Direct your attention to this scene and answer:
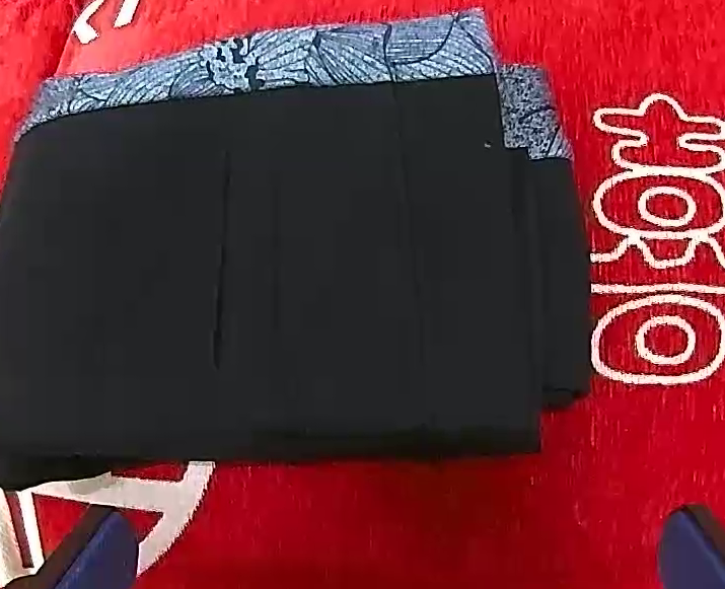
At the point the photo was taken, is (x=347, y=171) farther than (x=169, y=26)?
No

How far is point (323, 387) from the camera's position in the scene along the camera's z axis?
0.246 metres

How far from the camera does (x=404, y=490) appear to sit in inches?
11.82

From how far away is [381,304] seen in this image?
24.9 centimetres

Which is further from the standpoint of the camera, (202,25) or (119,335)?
(202,25)

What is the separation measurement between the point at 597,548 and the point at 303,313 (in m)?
0.189

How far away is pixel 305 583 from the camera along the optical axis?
0.300 m

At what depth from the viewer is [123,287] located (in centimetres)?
26.5

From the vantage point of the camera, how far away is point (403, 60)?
0.870 feet

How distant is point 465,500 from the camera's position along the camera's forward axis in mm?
295

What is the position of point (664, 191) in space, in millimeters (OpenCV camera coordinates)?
(169, -60, 319)

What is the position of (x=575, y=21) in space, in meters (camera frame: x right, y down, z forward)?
(0.135, -0.179, 0.360)

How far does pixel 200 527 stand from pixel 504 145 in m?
0.245

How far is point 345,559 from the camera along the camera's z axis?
11.72 inches

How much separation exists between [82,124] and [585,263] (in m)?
0.254

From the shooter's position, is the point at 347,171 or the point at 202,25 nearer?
the point at 347,171

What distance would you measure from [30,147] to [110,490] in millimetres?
192

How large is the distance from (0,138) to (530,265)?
0.404 meters

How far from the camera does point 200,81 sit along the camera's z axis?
11.06 inches

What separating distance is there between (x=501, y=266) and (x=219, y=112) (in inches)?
5.72

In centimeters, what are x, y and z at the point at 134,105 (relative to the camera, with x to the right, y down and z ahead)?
(-11.2, -9.3, 28.1)
